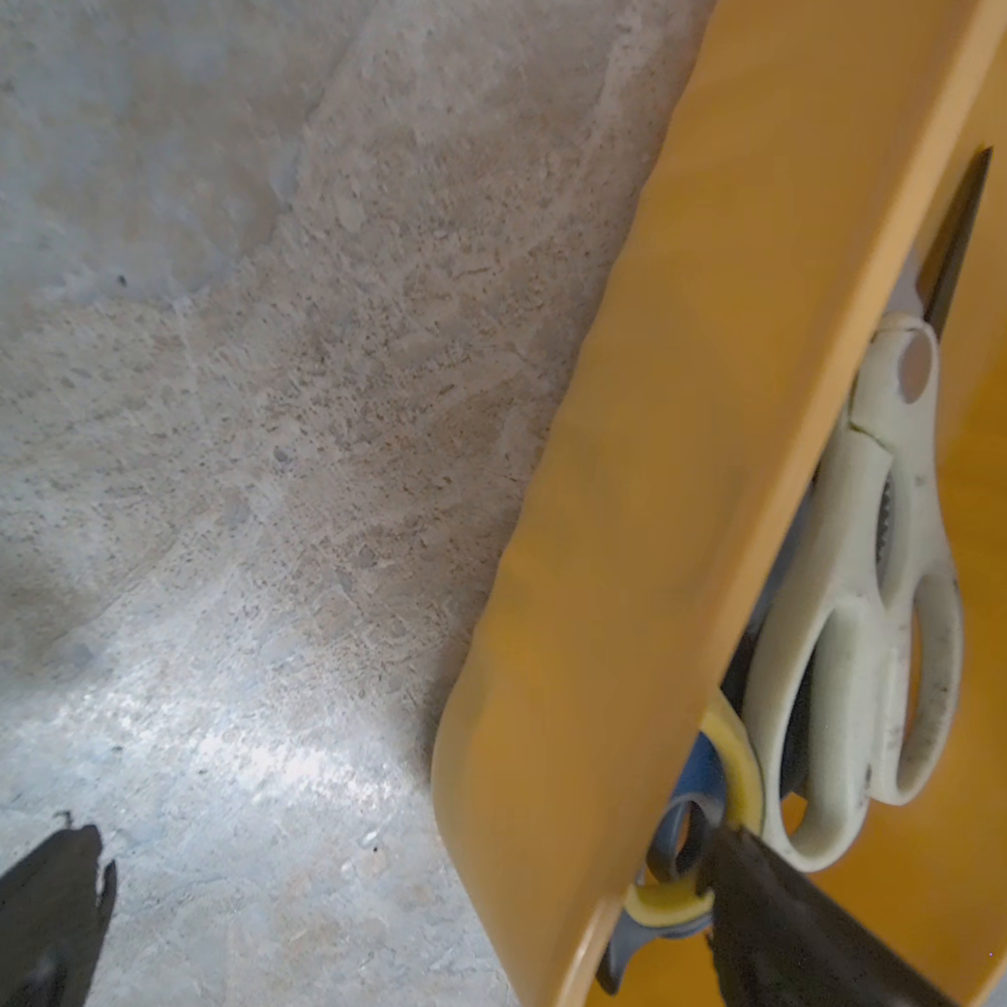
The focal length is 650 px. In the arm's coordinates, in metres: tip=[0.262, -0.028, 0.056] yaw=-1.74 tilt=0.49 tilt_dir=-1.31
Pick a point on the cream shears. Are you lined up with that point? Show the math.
Cream shears: at (852, 581)
Where the gripper would land: (315, 691)
Gap right in the image ≈ 0.110 m
Gap up in the image ≈ 0.017 m
Image right, in the arm's axes = (cos(yaw), sin(yaw)) = (cos(-1.74), sin(-1.74)) = (-0.168, -0.986)
Image up, in the arm's axes = (-sin(yaw), cos(yaw)) = (0.986, -0.168)
Move = gap right × image right + gap up × image up = 0.110 × (-0.168, -0.986) + 0.017 × (0.986, -0.168) = (-0.002, -0.111) m
Target = tip + move = (0.262, -0.028) + (-0.002, -0.111) = (0.260, -0.139) m
Distance to move = √((-0.002)² + (-0.111)²) = 0.111 m
Lined up (within 0.02 m)? 0.111 ≥ 0.02, so no
